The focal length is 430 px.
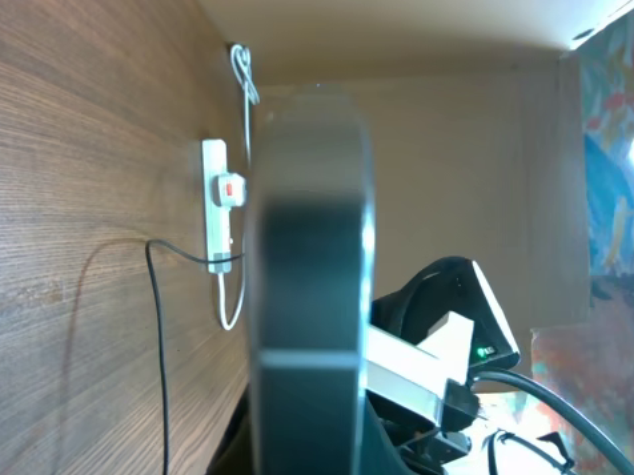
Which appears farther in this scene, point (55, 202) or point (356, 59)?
point (356, 59)

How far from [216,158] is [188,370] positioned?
0.306m

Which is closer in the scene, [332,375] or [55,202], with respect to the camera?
[332,375]

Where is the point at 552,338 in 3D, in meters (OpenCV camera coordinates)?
(1.288, 0.555, 2.351)

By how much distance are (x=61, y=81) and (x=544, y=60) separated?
94.6 cm

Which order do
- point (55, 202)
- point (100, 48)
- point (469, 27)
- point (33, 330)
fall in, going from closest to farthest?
point (33, 330) → point (55, 202) → point (100, 48) → point (469, 27)

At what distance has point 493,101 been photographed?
965mm

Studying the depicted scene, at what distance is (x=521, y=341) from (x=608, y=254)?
1662 mm

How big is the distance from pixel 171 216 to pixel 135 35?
0.649ft

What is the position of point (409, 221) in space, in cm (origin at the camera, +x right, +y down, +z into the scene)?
(21.4, -3.7, 100.3)

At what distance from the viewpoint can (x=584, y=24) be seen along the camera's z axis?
2.560 feet

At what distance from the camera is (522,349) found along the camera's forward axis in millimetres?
1013

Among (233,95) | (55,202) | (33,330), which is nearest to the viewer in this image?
(33,330)

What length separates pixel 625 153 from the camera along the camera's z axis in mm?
2235

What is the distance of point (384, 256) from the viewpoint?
101.4 centimetres

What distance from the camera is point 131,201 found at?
42.1 cm

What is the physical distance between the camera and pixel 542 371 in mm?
2366

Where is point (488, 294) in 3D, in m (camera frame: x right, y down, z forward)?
(0.090, 0.030, 0.228)

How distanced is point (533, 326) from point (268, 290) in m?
1.105

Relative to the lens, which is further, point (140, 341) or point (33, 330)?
point (140, 341)

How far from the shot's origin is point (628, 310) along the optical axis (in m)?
2.296

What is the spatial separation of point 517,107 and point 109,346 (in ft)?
3.101

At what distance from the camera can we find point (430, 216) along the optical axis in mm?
999
